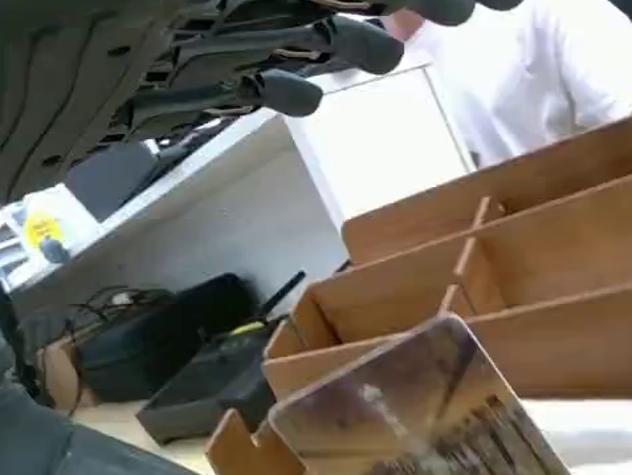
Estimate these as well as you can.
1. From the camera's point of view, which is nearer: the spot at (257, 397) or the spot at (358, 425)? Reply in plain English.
Going with the spot at (358, 425).
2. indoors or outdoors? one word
Indoors
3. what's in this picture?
A tilted wrist-camera view shows dark robot fingers above a brown compartmented organizer and a card with a printed picture, with black equipment and a person in a white shirt behind.
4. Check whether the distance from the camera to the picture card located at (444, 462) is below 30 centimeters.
yes
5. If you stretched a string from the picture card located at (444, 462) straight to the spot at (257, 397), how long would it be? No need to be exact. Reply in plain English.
~35 centimeters
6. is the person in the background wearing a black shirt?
No, the shirt is white.
